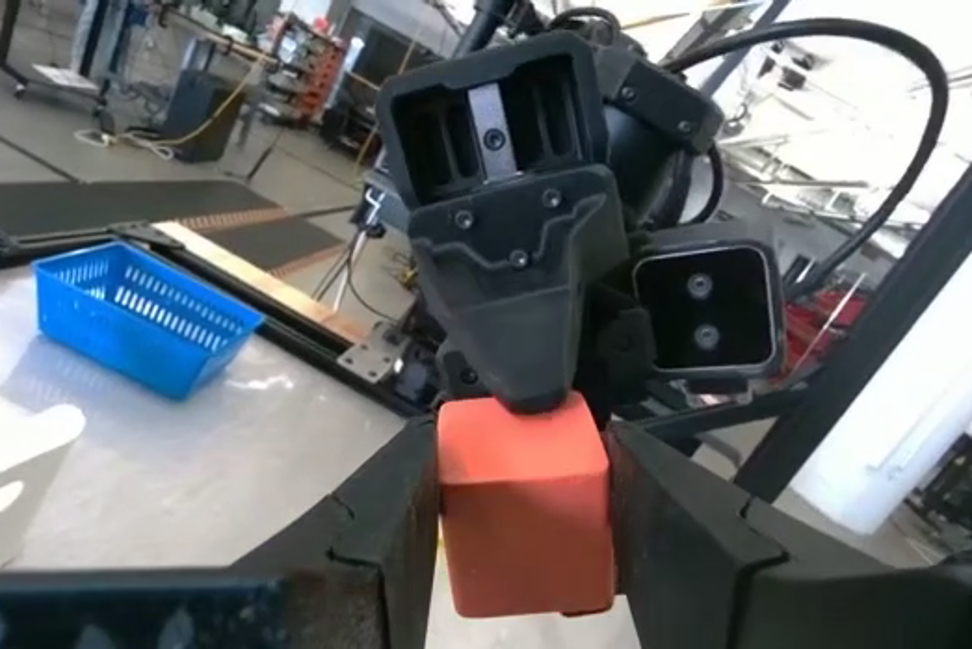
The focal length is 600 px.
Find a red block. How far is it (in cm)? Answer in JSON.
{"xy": [523, 463], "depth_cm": 10.5}
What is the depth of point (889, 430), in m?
3.792
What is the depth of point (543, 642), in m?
0.460
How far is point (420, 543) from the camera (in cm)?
8.1
